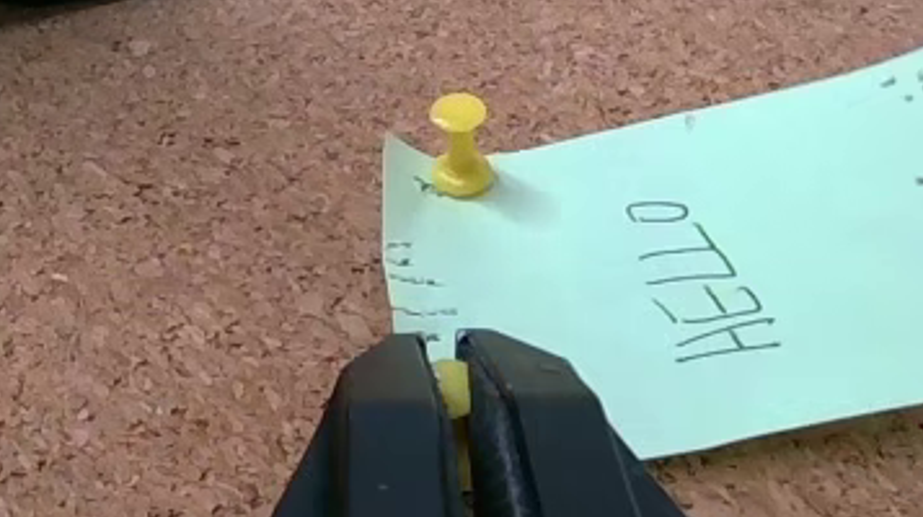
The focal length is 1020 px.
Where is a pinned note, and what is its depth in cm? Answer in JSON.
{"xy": [846, 246], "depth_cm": 11.4}
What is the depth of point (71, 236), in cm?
13.4
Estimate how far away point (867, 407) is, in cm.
10.2
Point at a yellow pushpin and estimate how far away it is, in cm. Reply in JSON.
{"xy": [461, 112], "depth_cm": 12.6}
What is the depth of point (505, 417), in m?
0.083
